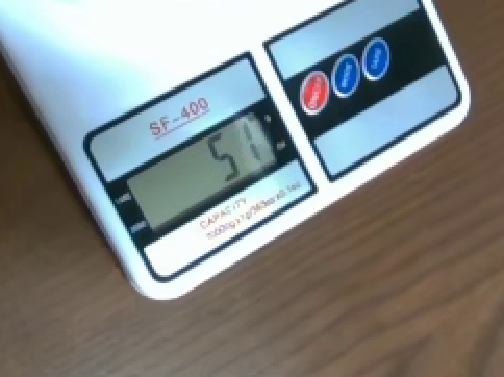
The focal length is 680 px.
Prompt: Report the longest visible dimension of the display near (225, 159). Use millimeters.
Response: about 51 mm

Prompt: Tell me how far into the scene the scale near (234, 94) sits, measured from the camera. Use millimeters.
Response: about 232 mm

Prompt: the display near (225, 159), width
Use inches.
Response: about 0.8 in

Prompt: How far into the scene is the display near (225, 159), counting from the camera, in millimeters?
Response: about 231 mm

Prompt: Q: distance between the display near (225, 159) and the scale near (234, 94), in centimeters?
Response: about 2.2 cm

